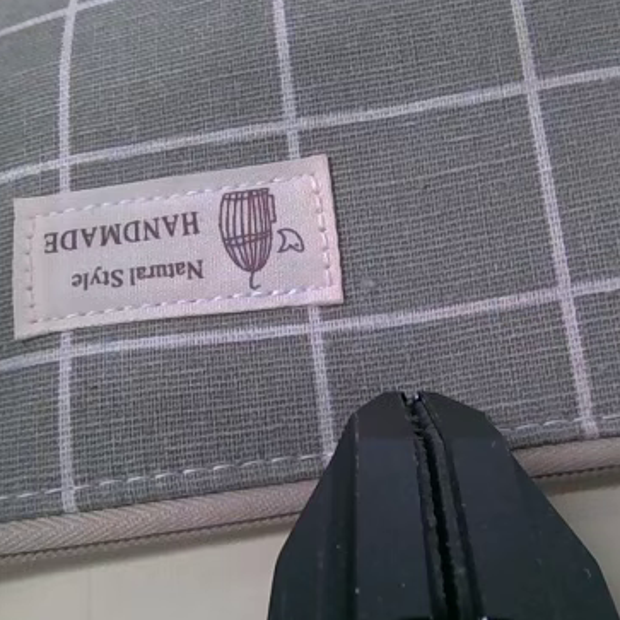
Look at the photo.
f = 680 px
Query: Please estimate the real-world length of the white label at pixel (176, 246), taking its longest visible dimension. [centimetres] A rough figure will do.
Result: 6 centimetres
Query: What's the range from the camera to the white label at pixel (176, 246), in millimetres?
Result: 110 millimetres
